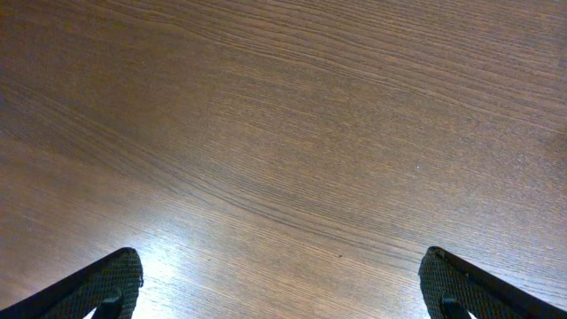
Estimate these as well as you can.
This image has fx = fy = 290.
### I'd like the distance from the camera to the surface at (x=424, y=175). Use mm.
278 mm

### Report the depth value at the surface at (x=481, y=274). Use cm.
7.2 cm

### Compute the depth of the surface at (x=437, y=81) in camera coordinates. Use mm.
266 mm

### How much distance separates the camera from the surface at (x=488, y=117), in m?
0.262 m

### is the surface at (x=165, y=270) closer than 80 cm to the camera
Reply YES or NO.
YES

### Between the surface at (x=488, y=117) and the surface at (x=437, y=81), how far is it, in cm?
5.7 cm

